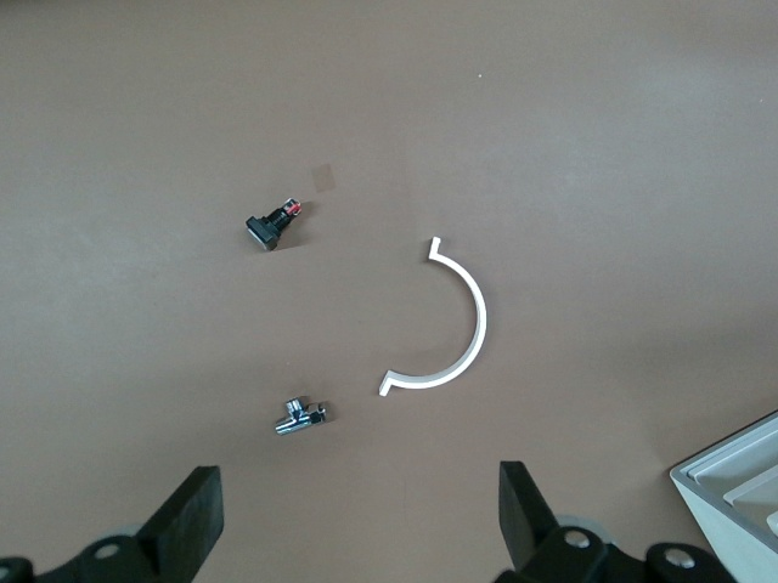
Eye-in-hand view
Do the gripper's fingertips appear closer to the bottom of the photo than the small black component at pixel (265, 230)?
Yes

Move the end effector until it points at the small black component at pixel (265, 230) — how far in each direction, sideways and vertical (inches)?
Left 5.1 inches; up 4.1 inches

